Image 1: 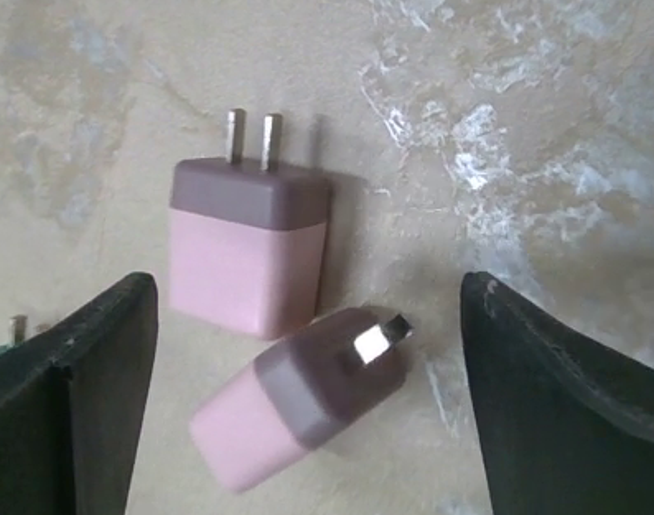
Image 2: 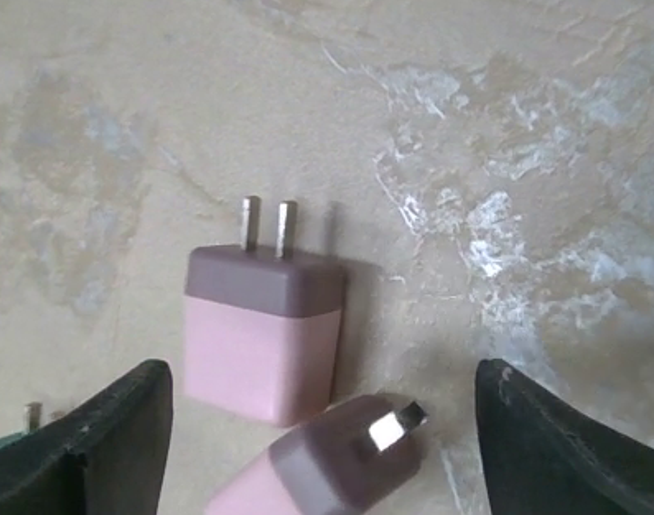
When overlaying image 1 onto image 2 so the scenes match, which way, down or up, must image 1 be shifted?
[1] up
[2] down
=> [2]
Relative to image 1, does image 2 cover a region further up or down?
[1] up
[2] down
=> [1]
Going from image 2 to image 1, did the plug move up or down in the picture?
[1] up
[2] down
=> [1]
